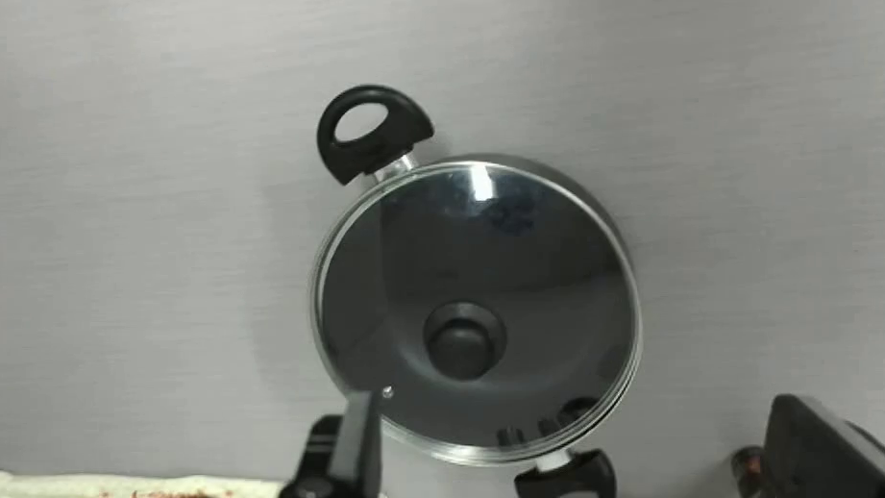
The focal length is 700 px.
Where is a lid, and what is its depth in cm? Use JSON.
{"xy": [478, 306], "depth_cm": 49.6}
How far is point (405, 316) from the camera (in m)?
0.55
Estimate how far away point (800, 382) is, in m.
0.60
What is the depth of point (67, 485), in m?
0.82
